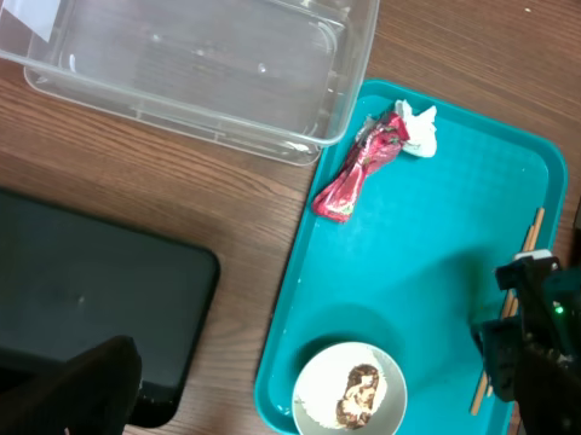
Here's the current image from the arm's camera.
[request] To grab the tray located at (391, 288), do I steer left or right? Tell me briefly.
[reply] Relative to my fingers, the tray located at (391, 288) is on my right.
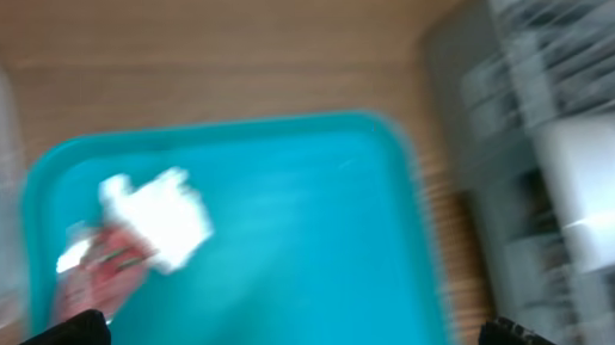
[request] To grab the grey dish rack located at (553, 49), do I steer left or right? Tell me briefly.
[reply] Relative to my fingers, the grey dish rack located at (553, 49) is on my right.
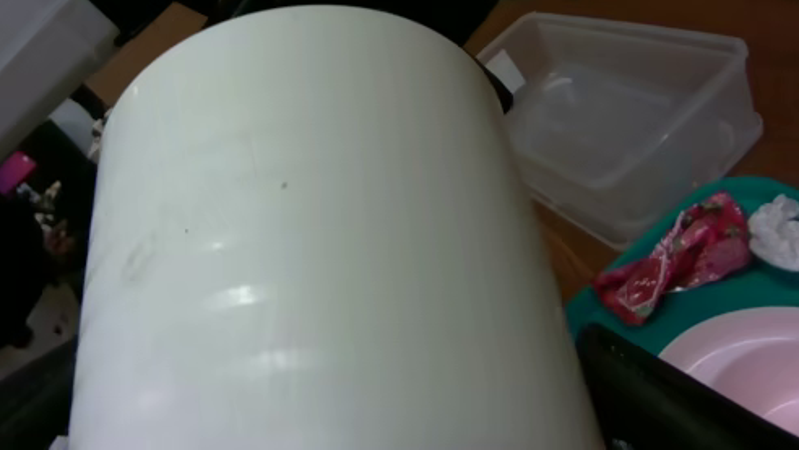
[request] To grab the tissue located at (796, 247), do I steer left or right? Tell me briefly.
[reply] Relative to my fingers, the tissue located at (796, 247) is on my right.
